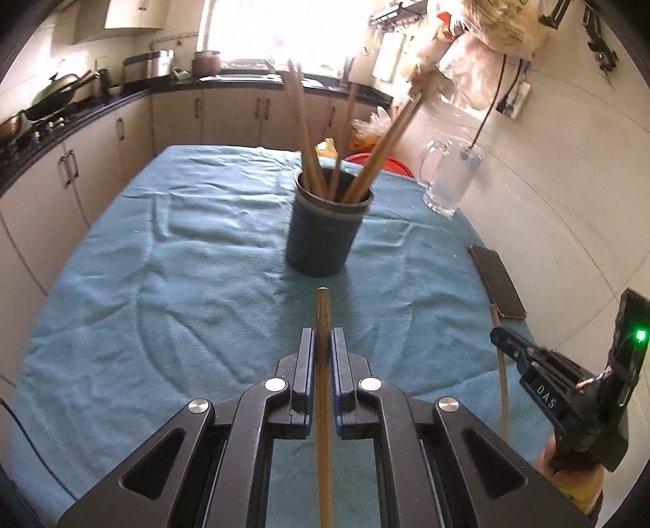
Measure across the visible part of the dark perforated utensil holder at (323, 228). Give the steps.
True size ≈ 6.9 cm
Opposite edges: (291, 221), (355, 236)
Size in pixels = √((355 − 291)² + (236 − 221)²) = 66 px
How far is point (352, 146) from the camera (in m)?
1.194
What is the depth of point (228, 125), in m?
1.208
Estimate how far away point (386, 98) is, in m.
1.203
